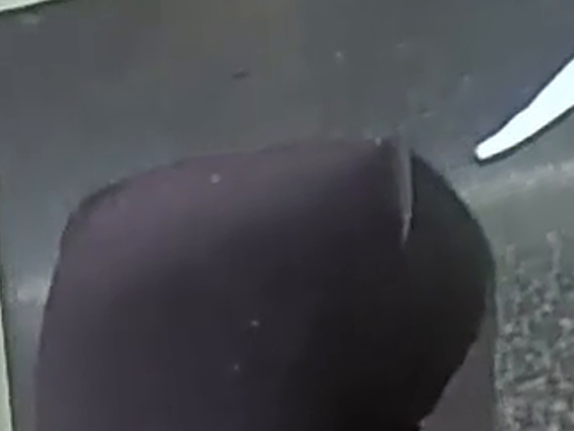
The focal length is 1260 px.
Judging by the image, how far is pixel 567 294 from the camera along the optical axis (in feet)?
1.037

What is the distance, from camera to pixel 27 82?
17.65 inches

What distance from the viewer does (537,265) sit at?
32.3 cm

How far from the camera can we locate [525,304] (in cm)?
31.2
